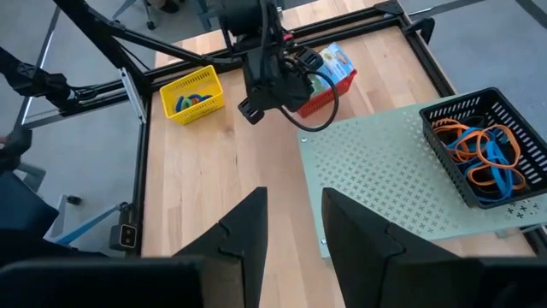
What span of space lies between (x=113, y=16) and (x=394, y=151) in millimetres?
3056

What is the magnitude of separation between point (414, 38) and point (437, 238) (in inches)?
20.97

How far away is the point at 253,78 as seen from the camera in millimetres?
394

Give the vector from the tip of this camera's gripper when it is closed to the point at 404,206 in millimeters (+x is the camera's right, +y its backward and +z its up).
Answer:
(178, -284, -58)

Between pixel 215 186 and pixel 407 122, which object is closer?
pixel 407 122

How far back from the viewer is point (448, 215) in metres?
0.38

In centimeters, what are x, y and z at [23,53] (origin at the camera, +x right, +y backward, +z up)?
(-233.5, -258.8, 93.1)

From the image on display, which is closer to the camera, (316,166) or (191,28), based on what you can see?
(316,166)

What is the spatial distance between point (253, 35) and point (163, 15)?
8.361 feet

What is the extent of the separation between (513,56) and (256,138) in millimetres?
1830

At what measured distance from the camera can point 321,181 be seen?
43.6 centimetres

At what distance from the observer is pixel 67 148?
1.90 meters

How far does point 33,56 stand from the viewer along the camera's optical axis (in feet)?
8.30

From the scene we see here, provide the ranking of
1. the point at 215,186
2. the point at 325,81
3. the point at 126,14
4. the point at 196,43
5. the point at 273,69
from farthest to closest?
the point at 126,14 → the point at 196,43 → the point at 215,186 → the point at 325,81 → the point at 273,69

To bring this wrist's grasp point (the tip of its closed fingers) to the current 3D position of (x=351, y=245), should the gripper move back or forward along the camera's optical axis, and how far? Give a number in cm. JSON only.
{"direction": "back", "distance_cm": 3.1}

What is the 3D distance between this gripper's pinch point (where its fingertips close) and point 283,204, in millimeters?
472

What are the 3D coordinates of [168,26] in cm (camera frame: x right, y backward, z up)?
(-90.7, -241.9, 110.1)

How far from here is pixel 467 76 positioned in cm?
162.7

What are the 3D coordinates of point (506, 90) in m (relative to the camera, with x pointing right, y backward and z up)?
(1.307, -1.536, 0.349)

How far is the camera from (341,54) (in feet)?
1.84

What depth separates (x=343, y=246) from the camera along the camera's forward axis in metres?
0.08

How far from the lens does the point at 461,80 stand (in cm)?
162.3

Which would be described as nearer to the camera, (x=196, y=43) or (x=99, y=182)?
(x=196, y=43)

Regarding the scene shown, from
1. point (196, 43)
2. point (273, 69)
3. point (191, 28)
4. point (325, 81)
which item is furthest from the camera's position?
point (191, 28)

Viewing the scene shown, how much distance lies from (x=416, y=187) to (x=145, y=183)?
577 mm

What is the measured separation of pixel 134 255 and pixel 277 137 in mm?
396

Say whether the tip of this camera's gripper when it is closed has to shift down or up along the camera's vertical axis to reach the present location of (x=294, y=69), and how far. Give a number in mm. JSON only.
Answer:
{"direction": "up", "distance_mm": 150}
